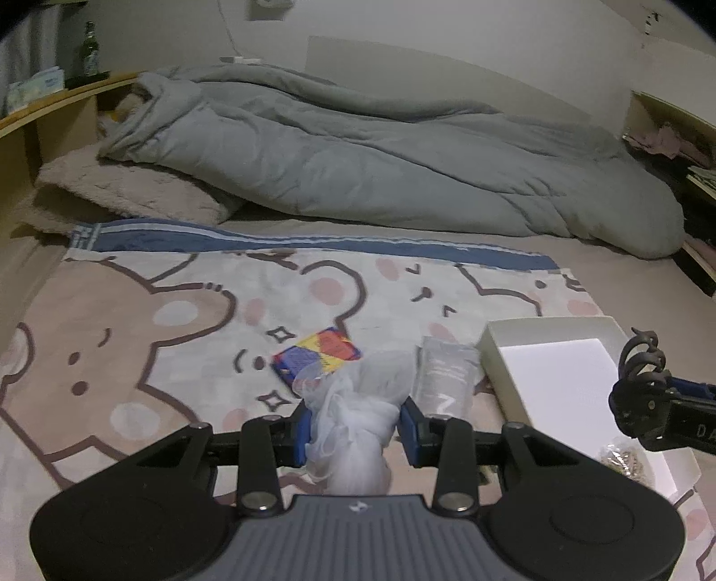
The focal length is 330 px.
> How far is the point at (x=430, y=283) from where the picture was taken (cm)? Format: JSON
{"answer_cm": 50.7}
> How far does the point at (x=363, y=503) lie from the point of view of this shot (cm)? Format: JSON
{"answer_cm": 6.1}
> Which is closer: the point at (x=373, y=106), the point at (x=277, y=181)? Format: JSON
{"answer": "point at (x=277, y=181)"}
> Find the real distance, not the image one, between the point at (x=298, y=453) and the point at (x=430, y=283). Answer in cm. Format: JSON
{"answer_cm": 43.9}
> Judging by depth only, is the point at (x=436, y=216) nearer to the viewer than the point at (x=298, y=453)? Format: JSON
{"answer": false}
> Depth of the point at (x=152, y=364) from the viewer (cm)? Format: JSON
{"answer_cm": 35.3}
